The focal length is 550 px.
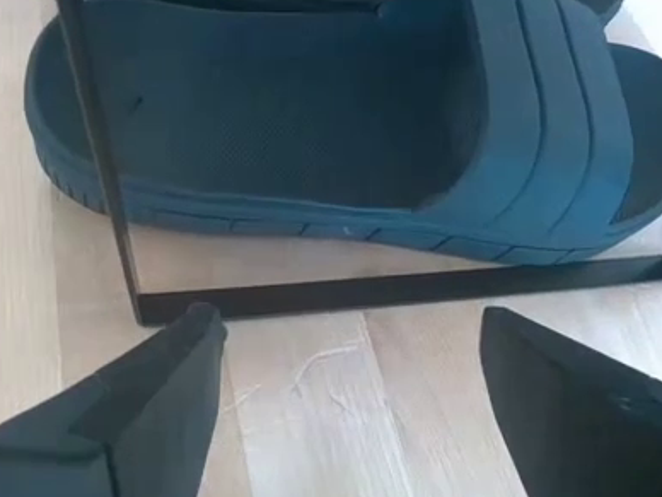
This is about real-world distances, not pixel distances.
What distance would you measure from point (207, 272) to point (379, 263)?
6.0 cm

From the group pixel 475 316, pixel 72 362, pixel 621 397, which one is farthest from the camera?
pixel 475 316

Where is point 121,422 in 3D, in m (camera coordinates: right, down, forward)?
(-0.025, 0.021, 0.065)

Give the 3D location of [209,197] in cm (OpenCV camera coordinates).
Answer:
(-3.7, -1.5, 16.5)

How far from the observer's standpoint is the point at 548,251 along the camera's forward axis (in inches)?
7.79

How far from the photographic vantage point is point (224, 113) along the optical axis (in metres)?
0.194

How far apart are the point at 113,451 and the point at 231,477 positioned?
100 mm

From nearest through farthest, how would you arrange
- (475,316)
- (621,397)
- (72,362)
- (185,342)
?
(621,397), (185,342), (72,362), (475,316)

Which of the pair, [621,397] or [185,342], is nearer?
[621,397]

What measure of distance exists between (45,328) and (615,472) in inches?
5.93

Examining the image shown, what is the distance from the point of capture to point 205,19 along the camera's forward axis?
0.682 ft

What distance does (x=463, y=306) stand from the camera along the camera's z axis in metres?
0.198

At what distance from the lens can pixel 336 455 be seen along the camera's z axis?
0.538 ft

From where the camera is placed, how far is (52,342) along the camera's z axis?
0.521ft

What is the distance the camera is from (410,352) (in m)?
0.185

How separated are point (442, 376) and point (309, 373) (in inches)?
1.75

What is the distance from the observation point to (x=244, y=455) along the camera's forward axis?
0.517ft

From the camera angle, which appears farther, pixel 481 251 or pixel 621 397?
pixel 481 251

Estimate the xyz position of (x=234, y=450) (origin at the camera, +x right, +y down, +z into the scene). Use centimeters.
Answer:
(-2.8, 5.8, 15.8)

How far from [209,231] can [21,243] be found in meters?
0.059

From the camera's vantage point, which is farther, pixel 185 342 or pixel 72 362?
pixel 72 362

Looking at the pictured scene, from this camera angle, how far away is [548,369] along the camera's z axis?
0.081m

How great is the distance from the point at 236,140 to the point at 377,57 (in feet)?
0.225
